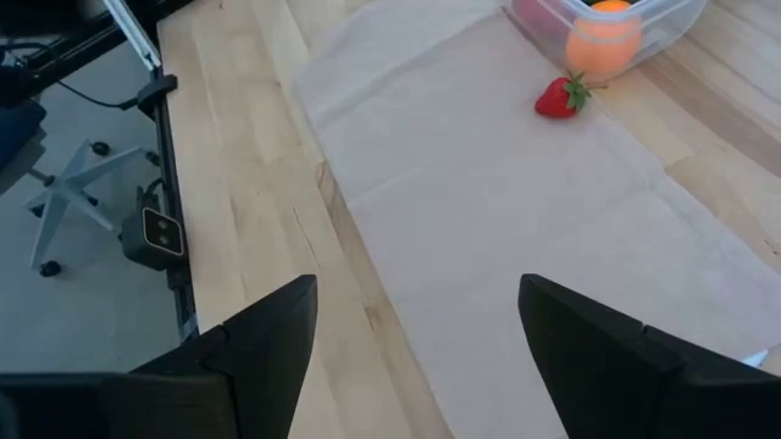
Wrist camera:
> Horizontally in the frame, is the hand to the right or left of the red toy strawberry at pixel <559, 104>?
left
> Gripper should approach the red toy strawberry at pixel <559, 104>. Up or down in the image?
up
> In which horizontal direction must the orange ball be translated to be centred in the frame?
left
